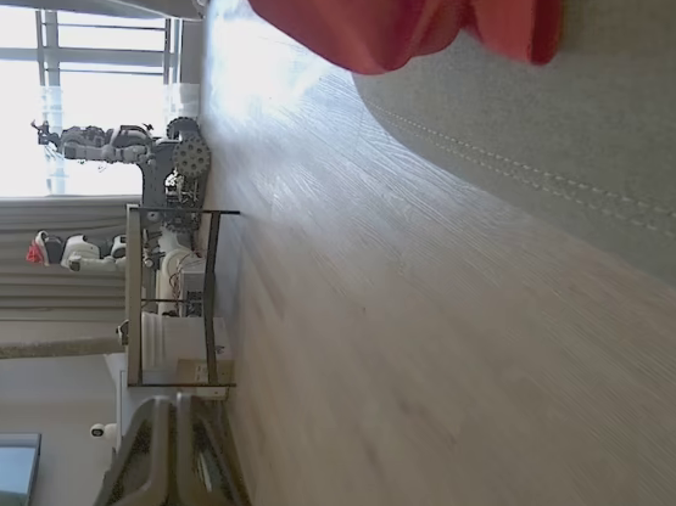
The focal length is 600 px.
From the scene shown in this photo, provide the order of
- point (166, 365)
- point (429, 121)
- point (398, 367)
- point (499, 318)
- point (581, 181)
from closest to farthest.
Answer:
point (581, 181), point (429, 121), point (499, 318), point (398, 367), point (166, 365)

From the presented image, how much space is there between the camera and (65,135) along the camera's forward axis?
3231mm

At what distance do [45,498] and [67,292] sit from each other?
5.510ft

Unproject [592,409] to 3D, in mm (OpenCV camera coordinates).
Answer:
(250, 162, 692)

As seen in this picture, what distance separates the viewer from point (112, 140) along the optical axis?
3287 mm

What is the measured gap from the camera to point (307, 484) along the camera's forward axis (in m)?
1.629

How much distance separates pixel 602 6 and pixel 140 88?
384.8cm

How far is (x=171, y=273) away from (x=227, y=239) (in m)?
0.597

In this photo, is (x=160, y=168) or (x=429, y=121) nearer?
(x=429, y=121)

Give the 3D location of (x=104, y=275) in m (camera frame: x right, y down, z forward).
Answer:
(-1.473, 0.135, 3.710)

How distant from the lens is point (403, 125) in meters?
0.437

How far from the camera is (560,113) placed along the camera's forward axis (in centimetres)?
29.9

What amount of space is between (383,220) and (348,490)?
1.958ft

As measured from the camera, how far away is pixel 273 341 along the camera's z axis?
198.3cm

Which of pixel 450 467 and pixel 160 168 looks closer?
pixel 450 467

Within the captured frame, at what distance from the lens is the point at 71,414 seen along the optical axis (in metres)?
2.782

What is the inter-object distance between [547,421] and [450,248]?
29.8cm

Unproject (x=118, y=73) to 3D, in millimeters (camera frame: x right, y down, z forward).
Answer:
(-1341, -1128, 3708)

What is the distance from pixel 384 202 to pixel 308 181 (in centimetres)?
49.3

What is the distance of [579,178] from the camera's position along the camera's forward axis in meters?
0.296

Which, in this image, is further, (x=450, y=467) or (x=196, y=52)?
(x=196, y=52)

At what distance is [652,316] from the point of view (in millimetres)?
631

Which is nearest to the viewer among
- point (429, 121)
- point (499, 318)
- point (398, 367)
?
point (429, 121)
